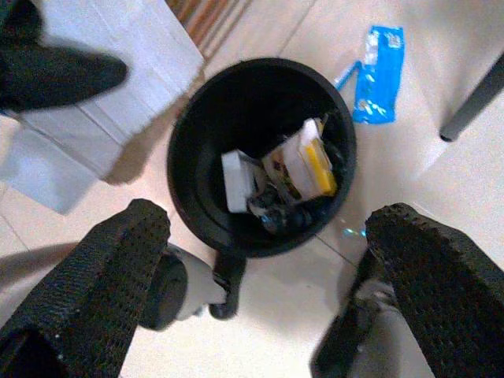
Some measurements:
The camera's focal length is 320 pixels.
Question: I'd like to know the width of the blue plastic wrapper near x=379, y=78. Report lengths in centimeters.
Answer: 7.1

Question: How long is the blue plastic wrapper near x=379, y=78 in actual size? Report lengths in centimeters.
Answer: 17.7

